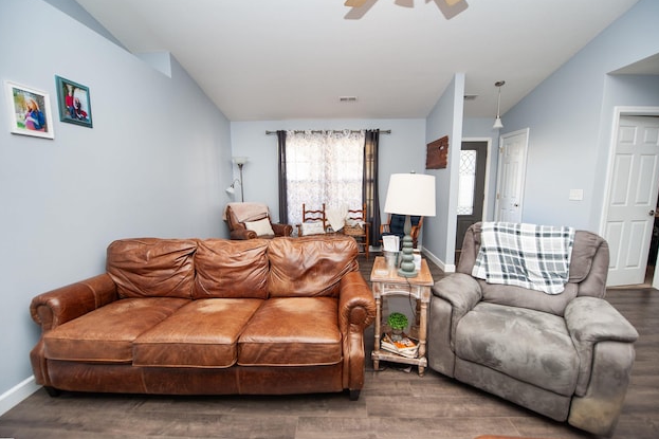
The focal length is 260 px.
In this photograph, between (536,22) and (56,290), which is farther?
(536,22)

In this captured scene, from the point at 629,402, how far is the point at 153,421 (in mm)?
2626

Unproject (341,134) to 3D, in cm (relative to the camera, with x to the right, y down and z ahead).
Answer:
(21, -155, 472)

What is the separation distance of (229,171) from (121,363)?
373 centimetres

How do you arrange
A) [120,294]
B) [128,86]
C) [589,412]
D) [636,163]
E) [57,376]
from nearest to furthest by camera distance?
[589,412] → [57,376] → [120,294] → [128,86] → [636,163]

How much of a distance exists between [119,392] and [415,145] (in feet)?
16.1

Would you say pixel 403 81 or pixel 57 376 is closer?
pixel 57 376

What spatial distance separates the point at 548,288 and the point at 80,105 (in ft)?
11.5

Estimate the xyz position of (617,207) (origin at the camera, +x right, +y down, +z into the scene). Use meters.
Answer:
(3.21, -0.13, 2.85)

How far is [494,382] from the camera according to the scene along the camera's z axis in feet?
4.61

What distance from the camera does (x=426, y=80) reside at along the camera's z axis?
3467 millimetres

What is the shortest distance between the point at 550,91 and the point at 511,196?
1.54 m

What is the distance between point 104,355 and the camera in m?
1.40

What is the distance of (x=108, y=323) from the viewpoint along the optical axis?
4.90 ft

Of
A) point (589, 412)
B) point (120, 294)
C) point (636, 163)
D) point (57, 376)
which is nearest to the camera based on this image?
point (589, 412)

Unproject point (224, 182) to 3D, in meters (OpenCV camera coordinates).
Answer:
(-1.81, -0.64, 4.47)

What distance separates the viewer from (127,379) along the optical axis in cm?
144

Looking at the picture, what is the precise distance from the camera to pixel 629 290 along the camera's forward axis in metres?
2.92

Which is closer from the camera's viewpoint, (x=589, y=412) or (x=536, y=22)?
(x=589, y=412)

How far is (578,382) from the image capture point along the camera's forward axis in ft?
3.96

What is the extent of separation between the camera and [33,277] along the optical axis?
1.59m

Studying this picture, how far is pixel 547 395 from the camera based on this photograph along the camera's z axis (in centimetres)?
127

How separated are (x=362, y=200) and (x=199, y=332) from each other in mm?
3777
